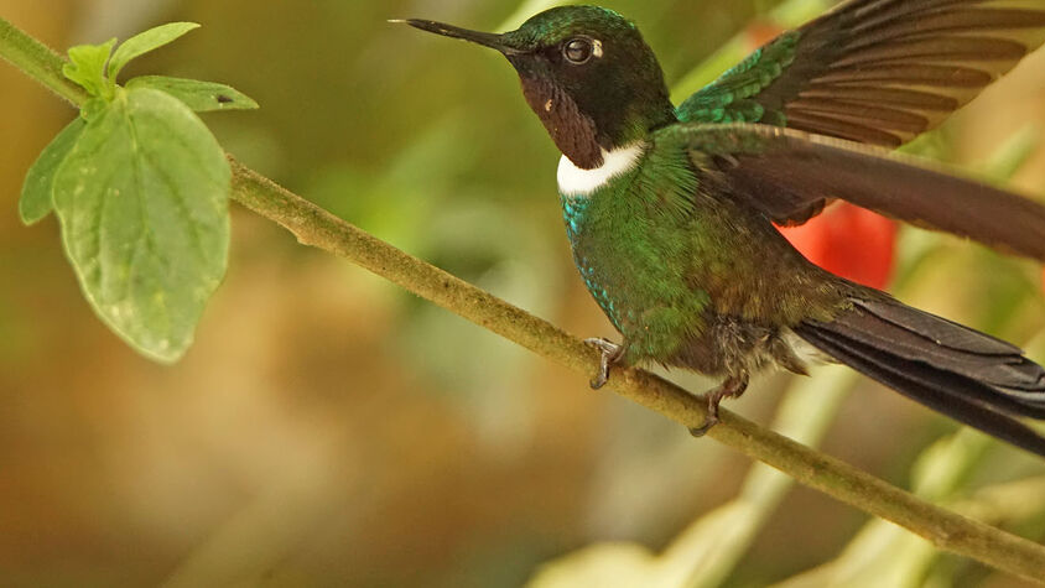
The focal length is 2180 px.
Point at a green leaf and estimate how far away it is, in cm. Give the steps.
Pixel: (145, 219)
Opposite edges: (138, 90), (155, 359)
Apparent span = √((155 - 138)² + (359 - 90)²) = 270 px
Physical span ≈ 3.0 cm
Depth = focal length · physical span / apparent span = 2180 · 3.0 / 270 = 24.2 cm
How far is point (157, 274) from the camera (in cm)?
23.6
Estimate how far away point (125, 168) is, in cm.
24.4
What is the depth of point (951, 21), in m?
0.27
